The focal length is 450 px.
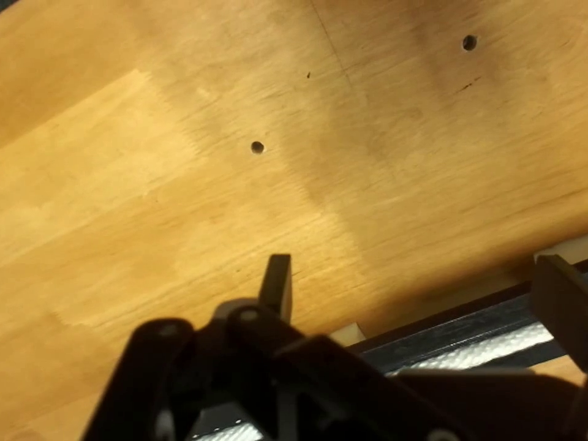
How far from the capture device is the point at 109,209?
36.6 centimetres

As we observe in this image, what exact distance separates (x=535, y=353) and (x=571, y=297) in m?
0.236

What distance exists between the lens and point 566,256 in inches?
12.81

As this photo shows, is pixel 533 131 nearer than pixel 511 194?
Yes

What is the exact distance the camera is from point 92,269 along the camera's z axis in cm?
39.5

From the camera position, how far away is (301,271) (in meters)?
0.374

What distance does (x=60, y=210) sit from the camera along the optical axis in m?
0.370

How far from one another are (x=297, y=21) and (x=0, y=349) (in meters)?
0.405

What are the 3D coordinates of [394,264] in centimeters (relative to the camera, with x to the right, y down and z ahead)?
(8.2, 3.6, 36.2)

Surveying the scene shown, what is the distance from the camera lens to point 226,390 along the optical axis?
0.383 ft

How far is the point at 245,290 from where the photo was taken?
38.8 cm

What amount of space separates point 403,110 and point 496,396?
0.248m

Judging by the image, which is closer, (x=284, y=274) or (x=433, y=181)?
(x=284, y=274)

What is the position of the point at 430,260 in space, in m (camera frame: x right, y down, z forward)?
(0.111, 0.032, 0.357)

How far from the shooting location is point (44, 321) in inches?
16.80

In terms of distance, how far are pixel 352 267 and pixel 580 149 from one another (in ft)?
0.623

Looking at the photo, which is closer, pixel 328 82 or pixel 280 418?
pixel 280 418
